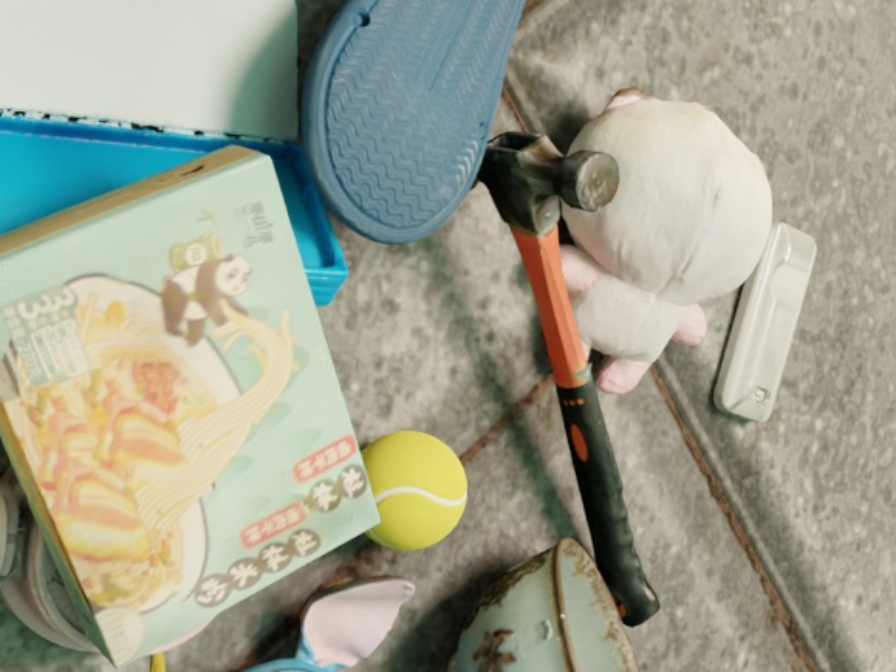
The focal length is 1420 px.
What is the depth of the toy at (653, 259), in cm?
84.6
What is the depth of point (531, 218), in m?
0.806
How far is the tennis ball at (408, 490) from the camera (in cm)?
77.8
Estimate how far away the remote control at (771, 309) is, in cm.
96.1
